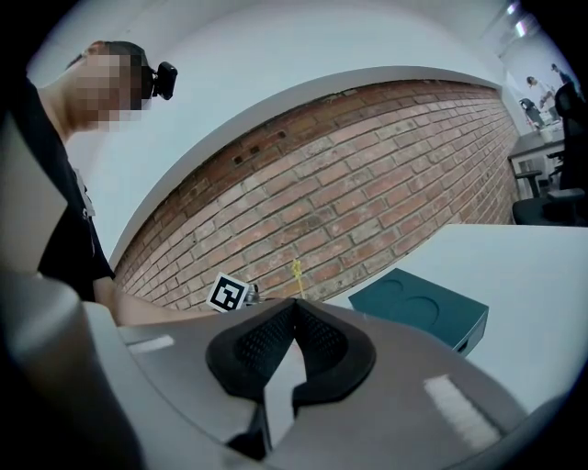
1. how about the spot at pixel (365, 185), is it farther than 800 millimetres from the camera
No
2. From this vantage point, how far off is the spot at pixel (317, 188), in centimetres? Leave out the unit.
46.6
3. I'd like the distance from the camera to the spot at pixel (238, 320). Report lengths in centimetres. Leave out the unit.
6.7
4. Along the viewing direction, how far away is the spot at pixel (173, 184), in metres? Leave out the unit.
0.444
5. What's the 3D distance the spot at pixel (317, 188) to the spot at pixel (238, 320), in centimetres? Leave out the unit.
46.0
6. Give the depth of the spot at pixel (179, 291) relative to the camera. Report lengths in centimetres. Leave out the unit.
54.7
